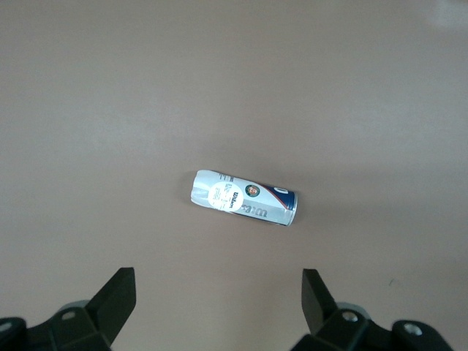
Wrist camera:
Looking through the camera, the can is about 56.3 centimeters away.
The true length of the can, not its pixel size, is 21.3 centimeters.
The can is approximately 7.0 centimeters in width.
